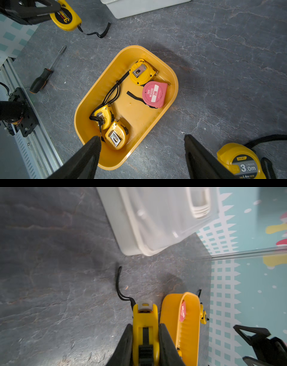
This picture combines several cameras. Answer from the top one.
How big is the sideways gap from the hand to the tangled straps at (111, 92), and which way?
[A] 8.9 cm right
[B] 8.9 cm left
[B] 8.9 cm left

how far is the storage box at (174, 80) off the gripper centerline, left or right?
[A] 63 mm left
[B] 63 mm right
[B] 63 mm right

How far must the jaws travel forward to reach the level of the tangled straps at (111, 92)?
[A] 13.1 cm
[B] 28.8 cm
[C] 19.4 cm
[C] 19.4 cm

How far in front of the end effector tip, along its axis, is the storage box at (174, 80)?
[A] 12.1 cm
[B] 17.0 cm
[A] 12.1 cm

